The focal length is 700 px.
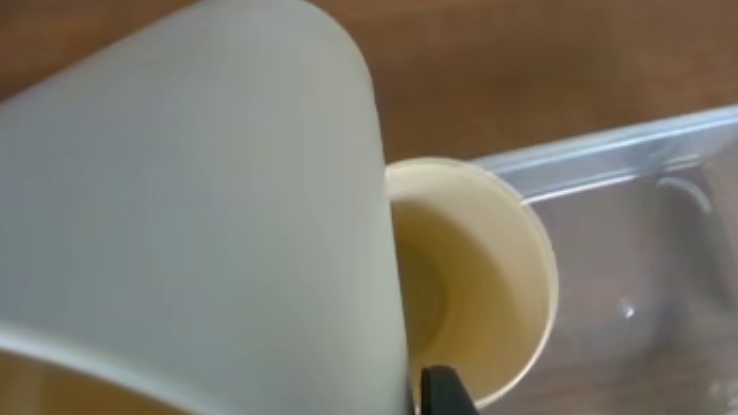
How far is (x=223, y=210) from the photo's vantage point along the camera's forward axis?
80 mm

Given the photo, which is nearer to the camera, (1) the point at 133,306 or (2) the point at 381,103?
(1) the point at 133,306

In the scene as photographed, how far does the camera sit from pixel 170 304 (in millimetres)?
64

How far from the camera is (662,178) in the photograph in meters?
0.45

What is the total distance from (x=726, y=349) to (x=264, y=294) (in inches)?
17.08

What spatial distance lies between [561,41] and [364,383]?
1.396 feet

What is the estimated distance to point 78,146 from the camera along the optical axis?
80 millimetres

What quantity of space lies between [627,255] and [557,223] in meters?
0.05

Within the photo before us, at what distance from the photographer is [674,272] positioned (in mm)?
435

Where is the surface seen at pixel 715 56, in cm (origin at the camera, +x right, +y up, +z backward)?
(24.5, 10.6, -46.8)

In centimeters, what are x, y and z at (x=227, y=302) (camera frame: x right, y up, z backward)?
(-1.3, -0.9, -6.9)

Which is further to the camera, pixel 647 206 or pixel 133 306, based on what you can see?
pixel 647 206

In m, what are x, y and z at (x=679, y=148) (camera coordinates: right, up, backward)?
(0.184, 0.035, -0.397)

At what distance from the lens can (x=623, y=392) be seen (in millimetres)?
419

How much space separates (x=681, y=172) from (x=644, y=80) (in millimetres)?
68

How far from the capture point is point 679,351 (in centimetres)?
42.6

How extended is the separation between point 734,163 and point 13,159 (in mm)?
432

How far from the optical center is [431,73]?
44.8 cm

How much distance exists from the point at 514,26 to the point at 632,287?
188mm

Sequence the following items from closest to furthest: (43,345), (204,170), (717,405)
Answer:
1. (43,345)
2. (204,170)
3. (717,405)

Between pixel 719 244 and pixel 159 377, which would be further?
pixel 719 244

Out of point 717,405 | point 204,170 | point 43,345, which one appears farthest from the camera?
point 717,405

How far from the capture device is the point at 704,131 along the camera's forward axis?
360 mm
